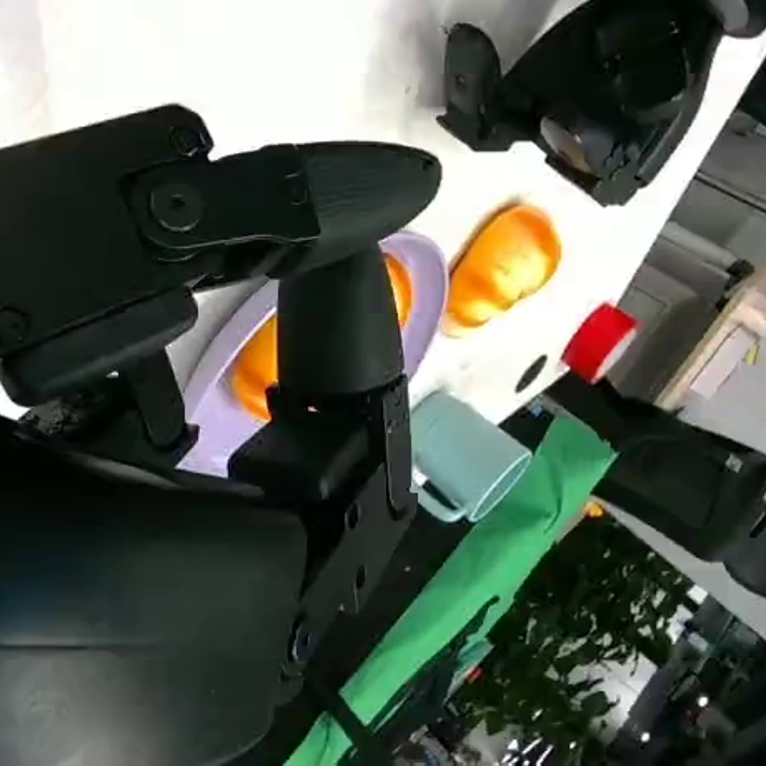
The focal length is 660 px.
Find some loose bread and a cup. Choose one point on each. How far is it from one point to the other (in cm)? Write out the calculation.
Loose bread: at (503, 267), depth ≈ 43.0 cm
Cup: at (468, 458), depth ≈ 55.1 cm
Offset in the image plane ≈ 14.2 cm
Depth offset = 55.1 - 43.0 = 12.1 cm
Total distance = sqrt(offset in the image plane^2 + depth offset^2) = sqrt(14.2^2 + 12.1^2) = 18.7 cm
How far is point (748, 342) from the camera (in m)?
2.02
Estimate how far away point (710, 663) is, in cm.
410.7
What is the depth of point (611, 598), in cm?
361.4
